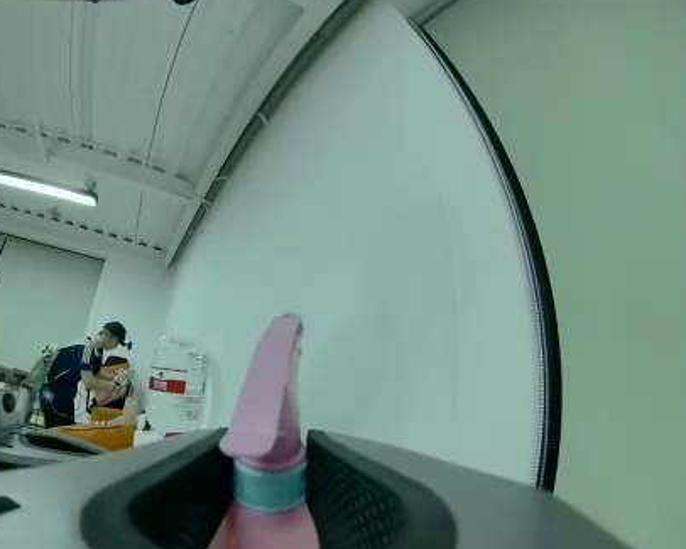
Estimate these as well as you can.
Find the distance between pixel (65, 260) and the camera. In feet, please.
The depth is 7.7 feet.
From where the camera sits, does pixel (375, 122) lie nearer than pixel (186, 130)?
Yes.
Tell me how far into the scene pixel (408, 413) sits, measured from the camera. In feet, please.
Its depth is about 1.2 feet.
